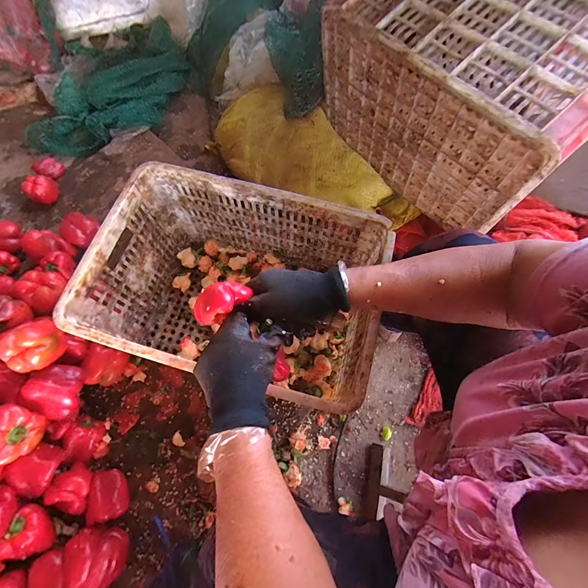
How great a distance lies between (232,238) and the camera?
0.785m

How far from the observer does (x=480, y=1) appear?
0.513 m

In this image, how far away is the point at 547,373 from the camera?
220 mm

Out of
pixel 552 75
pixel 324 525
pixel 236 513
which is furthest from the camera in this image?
pixel 552 75

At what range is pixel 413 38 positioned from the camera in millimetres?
547

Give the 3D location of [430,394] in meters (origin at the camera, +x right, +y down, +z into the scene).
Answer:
(0.326, 0.240, 0.722)

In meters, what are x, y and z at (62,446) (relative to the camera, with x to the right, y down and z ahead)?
(-0.475, 0.313, 0.621)

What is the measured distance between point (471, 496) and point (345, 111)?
79.5cm

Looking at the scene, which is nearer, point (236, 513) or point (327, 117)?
point (236, 513)

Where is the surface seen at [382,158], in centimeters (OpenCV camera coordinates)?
(22.5, -34.4, 77.1)

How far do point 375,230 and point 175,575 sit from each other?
765mm

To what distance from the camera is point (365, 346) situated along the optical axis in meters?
0.475

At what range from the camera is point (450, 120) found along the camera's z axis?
0.525 m

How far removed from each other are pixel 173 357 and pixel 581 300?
0.470 m

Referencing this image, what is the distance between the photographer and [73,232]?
792 millimetres

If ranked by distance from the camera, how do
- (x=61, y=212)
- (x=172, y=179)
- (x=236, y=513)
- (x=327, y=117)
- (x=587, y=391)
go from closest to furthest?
(x=587, y=391) < (x=236, y=513) < (x=172, y=179) < (x=327, y=117) < (x=61, y=212)

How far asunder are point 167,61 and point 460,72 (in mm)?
955

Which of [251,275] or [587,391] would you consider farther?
[251,275]

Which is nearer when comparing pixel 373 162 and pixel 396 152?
pixel 396 152

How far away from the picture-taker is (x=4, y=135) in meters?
1.002

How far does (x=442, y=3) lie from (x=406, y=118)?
0.579 feet

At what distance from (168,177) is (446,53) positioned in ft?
1.821

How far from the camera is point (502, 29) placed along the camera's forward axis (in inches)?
19.32
